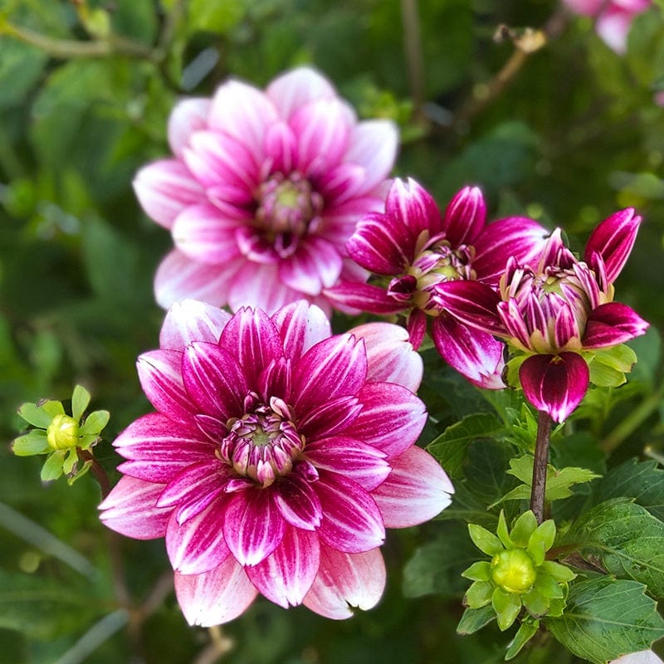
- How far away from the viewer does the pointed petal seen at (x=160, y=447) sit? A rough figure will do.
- 39cm
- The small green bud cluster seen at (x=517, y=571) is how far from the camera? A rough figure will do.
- 37cm
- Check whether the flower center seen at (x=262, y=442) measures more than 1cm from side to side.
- yes
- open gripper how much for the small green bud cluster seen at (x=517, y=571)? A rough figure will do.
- 3cm
